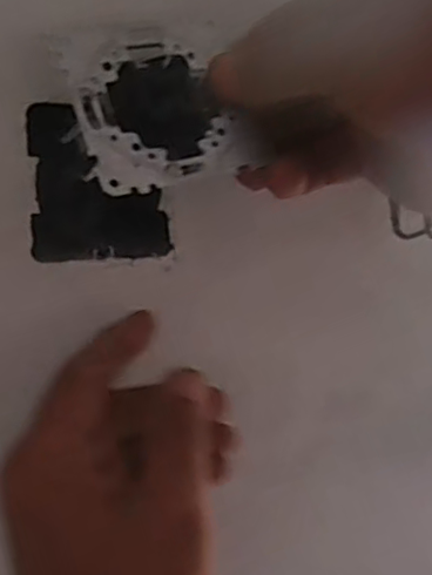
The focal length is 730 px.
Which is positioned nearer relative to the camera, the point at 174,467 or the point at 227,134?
the point at 174,467

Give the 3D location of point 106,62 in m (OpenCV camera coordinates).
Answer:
(-0.041, -0.084, 0.278)

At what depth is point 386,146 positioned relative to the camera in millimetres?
282

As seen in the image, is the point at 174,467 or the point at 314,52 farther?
the point at 314,52

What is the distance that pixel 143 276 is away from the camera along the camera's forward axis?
327mm

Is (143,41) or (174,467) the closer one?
(174,467)

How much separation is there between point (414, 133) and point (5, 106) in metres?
0.156

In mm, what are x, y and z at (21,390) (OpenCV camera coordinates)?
(-81, 43, 302)

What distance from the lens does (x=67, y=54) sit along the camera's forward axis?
10.80 inches

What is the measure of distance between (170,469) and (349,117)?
0.148 meters

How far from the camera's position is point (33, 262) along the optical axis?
0.305 m

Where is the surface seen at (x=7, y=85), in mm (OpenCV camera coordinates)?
(-80, -78, 284)

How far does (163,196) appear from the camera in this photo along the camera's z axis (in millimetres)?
328

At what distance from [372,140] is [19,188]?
0.461 ft

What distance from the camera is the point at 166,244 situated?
333 millimetres

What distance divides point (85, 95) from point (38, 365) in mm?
112

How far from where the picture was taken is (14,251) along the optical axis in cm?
30.0

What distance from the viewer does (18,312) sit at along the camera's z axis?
302 millimetres

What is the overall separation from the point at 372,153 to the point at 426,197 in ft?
0.088

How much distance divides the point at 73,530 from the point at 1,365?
0.089m

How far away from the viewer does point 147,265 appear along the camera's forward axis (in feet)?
1.075
